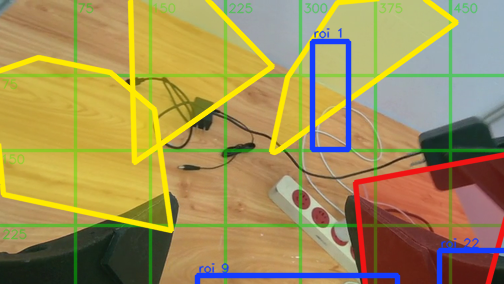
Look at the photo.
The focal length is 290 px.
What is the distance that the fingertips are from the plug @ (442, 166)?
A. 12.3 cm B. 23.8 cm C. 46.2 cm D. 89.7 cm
B. 23.8 cm
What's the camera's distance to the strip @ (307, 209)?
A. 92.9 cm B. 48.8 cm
B. 48.8 cm
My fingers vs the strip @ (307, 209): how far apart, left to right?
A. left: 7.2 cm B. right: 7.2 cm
B. right: 7.2 cm
